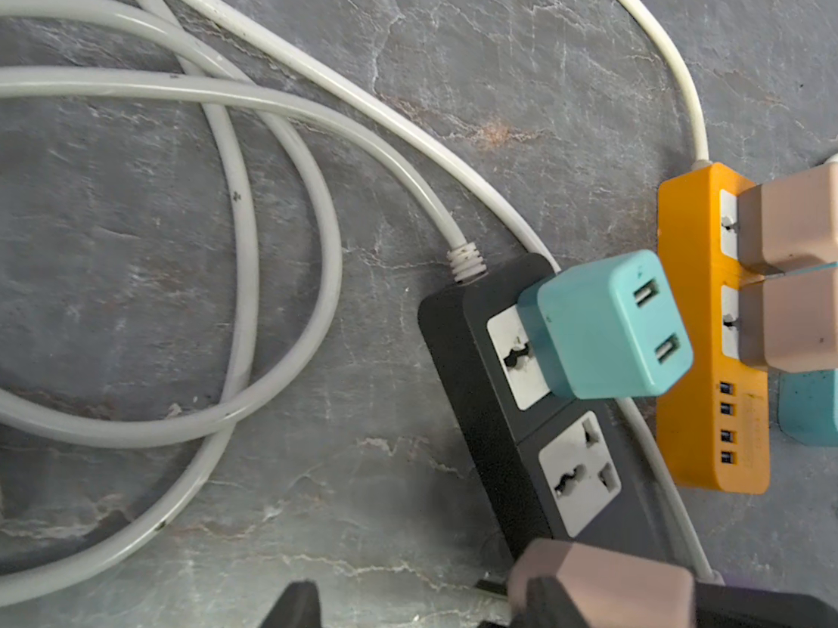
Which way should the wrist shift in the image, right or left, to go from hovering above the black socket strip to hovering above the pink plug?
[a] left [b] right
Answer: b
Were the pink plug moved across to the gripper's other side, would it appear right of the gripper in the image?
[a] yes [b] no
Answer: b
